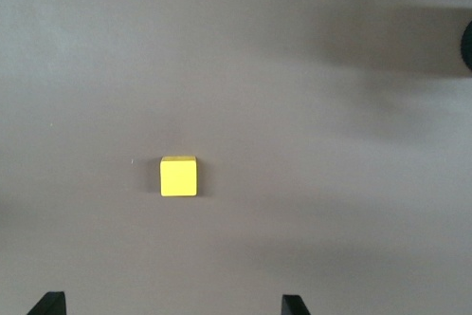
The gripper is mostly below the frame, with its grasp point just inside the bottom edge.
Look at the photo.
What is the current distance between the fingertips and the yellow block, in centimeters?
34.5 cm
